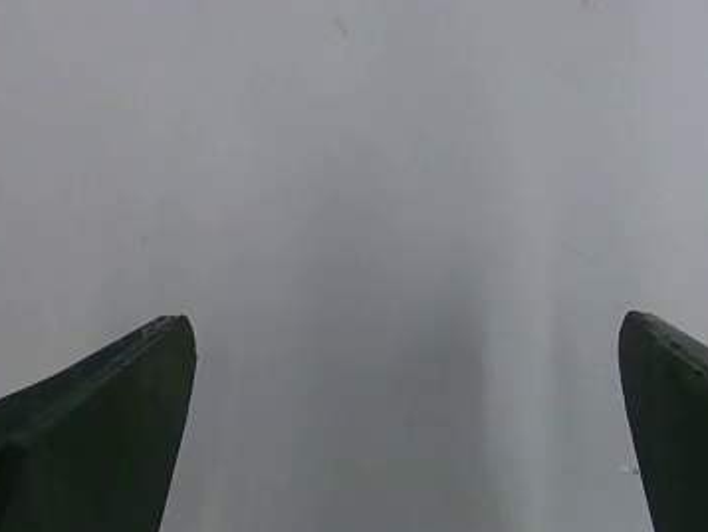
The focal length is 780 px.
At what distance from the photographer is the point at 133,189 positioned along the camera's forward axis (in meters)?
0.22

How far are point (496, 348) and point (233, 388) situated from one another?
0.07 m

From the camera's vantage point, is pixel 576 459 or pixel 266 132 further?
pixel 266 132

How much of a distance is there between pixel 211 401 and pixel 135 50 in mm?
110

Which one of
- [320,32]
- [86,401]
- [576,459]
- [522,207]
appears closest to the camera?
[86,401]

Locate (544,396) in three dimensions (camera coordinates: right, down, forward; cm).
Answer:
(4.9, 3.3, 19.7)

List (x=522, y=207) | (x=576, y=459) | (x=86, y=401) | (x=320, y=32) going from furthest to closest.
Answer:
(x=320, y=32)
(x=522, y=207)
(x=576, y=459)
(x=86, y=401)

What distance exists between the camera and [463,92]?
227 mm

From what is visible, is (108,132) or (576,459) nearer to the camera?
(576,459)

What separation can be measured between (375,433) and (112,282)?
0.268ft

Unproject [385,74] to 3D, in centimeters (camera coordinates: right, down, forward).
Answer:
(1.0, -5.7, 23.0)

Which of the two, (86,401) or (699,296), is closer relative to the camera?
(86,401)

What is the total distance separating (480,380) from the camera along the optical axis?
0.20 meters

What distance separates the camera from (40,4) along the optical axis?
244 mm

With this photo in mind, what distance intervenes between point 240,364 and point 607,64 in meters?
0.14

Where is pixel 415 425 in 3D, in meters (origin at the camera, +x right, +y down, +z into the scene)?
(0.016, 0.040, 0.196)

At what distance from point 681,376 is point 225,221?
13.7 cm

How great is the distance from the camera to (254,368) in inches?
8.00

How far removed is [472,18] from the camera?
235mm

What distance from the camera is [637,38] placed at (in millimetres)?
231

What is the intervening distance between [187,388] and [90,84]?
122 millimetres

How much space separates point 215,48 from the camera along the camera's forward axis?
236mm

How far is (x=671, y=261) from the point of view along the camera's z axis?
20.7 centimetres
